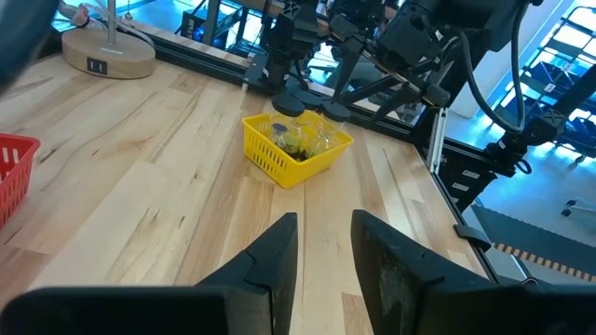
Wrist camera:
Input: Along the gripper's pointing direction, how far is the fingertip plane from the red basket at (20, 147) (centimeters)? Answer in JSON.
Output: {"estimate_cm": 15.7}
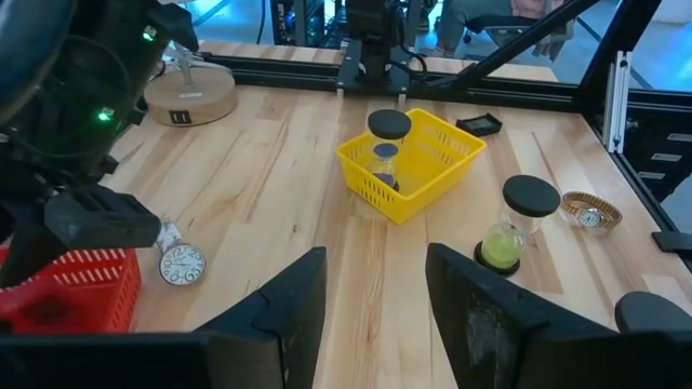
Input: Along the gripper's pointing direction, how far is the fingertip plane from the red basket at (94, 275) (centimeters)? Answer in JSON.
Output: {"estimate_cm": 18.1}
